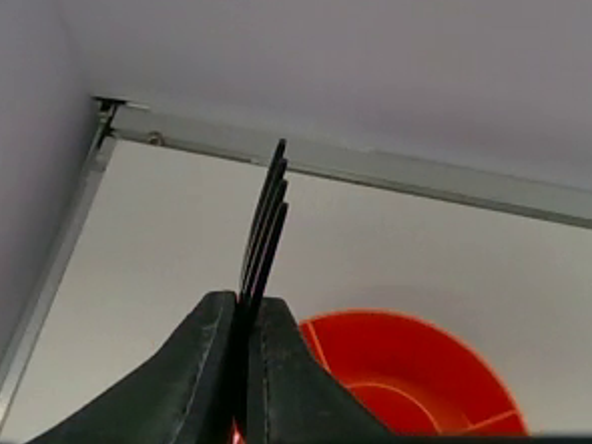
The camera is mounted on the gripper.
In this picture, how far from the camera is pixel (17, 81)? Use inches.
18.4 in

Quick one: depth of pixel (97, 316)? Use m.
0.480 m

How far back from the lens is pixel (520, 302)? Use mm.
479 mm

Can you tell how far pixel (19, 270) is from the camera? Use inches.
20.1 in

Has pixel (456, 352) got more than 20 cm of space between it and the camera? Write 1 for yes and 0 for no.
1

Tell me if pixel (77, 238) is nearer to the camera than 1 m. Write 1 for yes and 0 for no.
1

